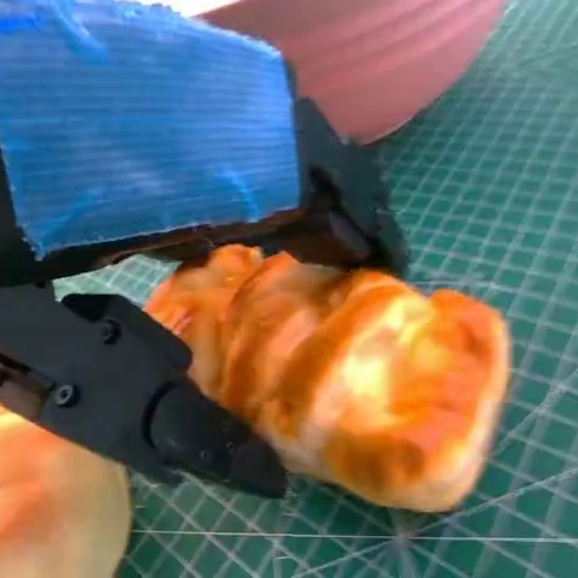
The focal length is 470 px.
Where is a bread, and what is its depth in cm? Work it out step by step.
Pixel: (371, 379)
Endpoints: (294, 470), (346, 272)
Size in the image = √((346 − 294)² + (470 − 272)²) = 205 px
Physical size ≈ 5.2 cm
Depth = focal length × physical size / size in the image = 470 × 5.2 / 205 = 11.9 cm
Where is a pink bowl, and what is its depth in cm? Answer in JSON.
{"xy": [373, 60], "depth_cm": 17.5}
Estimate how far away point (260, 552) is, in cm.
13.2
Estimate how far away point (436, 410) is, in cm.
10.9
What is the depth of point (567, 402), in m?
0.13
